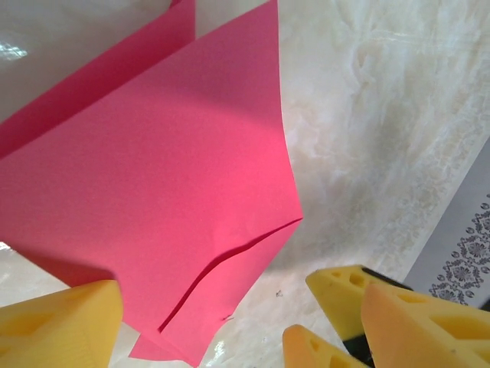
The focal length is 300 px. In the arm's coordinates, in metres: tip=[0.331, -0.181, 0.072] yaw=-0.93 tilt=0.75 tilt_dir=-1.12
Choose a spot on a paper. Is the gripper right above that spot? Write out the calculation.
Paper: pixel (189, 145)
Where the gripper would land: (150, 209)
Error right in the picture ≈ 0.011 m
Error up in the picture ≈ 0.034 m
Picture right, in the arm's axes = (cos(yaw), sin(yaw)) = (cos(-0.93), sin(-0.93)) = (0.598, -0.802)
Picture up, in the arm's axes = (-sin(yaw), cos(yaw)) = (0.802, 0.598)
Move = error right * picture right + error up * picture up = 0.011 * (0.598, -0.802) + 0.034 * (0.802, 0.598) = (0.034, 0.012) m
Target = tip + move = (0.331, -0.181) + (0.034, 0.012) = (0.365, -0.169) m
Length of the move = sqrt(0.034^2 + 0.012^2) = 0.036 m
Lined up (within 0.02 m)? 0.036 >= 0.02, so no
